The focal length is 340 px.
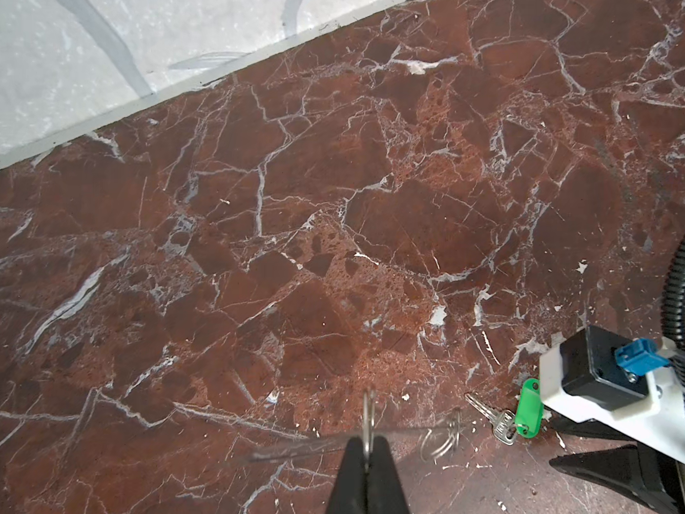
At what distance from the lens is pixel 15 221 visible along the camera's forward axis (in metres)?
0.411

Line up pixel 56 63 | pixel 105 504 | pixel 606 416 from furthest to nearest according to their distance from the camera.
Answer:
pixel 56 63 → pixel 105 504 → pixel 606 416

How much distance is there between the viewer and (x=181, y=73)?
0.469 metres

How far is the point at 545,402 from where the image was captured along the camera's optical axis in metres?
0.192

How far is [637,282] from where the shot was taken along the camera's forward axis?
1.074 feet

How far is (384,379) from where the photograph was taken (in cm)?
32.2

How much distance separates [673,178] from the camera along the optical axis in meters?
0.358

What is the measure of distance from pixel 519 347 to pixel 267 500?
0.263 metres

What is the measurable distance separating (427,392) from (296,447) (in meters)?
0.127

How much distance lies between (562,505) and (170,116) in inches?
21.87

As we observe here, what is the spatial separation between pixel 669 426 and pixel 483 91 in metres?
0.367

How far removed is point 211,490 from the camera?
0.309 meters

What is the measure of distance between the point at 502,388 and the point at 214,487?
0.270m

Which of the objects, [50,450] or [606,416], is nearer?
[606,416]

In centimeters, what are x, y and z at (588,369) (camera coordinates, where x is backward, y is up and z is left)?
(-16.4, -5.3, -12.5)

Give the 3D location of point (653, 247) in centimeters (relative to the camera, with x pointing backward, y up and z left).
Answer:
(-33.7, 0.9, -32.8)

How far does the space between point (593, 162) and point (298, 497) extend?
44.3 cm

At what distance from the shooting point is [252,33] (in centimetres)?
46.6

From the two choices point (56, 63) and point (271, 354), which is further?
point (56, 63)

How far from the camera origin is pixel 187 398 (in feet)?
1.097

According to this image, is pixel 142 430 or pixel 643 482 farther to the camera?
pixel 142 430

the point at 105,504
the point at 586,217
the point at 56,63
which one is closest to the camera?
the point at 105,504

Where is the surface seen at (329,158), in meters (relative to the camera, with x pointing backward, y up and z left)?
(-0.402, 0.106, 0.013)
